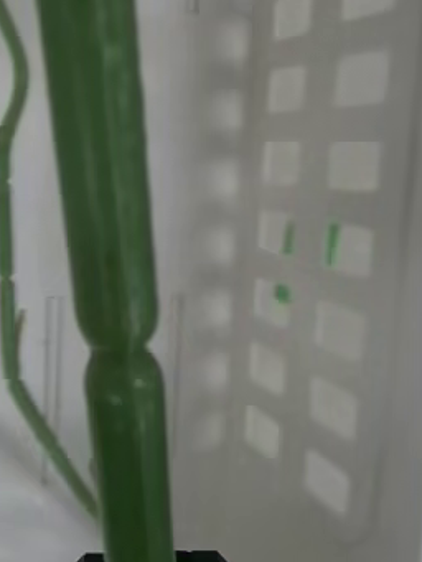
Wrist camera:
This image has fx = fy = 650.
Question: What's the z-distance of the spot at (193,163) from the camera?
1) 112 cm 2) 241 cm 3) 24 cm 4) 52 cm
Answer: 3)

Question: The spot at (60,251) or the spot at (356,267), farther from camera?
1) the spot at (356,267) 2) the spot at (60,251)
Answer: 2)

Question: Find the distance between the spot at (241,233) and the camera.
1) 11 cm 2) 16 cm 3) 25 cm
Answer: 3)

Question: What distance is the spot at (317,114) from the camera at?
1) 21 cm 2) 13 cm
Answer: 1)

Question: Find the distance between the spot at (241,233) and the spot at (193,163).
1) 2 cm 2) 3 cm
Answer: 2)

Question: Say the depth of the spot at (257,45).
1) 24 cm 2) 14 cm
Answer: 1)

